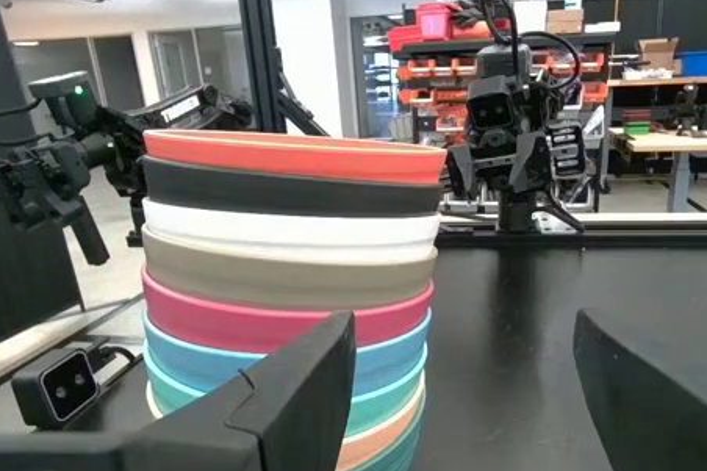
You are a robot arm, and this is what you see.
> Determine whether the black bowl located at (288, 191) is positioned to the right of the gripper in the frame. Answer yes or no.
no
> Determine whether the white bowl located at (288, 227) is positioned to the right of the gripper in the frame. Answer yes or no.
no
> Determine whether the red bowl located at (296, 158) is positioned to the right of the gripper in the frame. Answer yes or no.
no
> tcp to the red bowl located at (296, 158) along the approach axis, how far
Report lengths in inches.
3.7 in ahead.
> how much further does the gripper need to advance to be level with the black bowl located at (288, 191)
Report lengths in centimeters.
About 10.0 cm along the axis.
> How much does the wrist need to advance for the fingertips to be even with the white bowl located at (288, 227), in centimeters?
About 10.0 cm, forward only.
